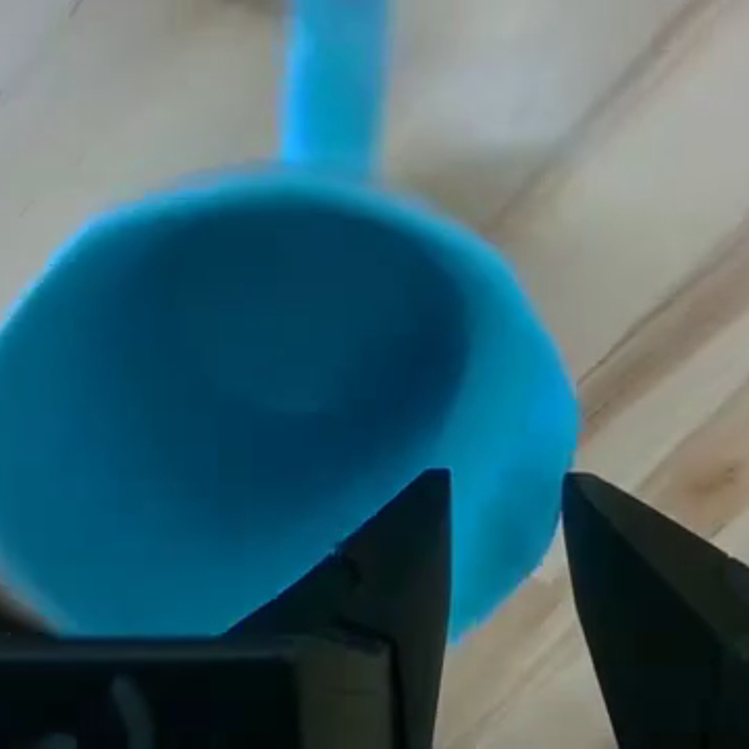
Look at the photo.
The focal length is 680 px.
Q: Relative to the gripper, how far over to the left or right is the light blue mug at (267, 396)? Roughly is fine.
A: 6 centimetres left.
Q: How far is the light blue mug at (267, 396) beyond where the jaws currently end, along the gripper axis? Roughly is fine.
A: 6 centimetres.
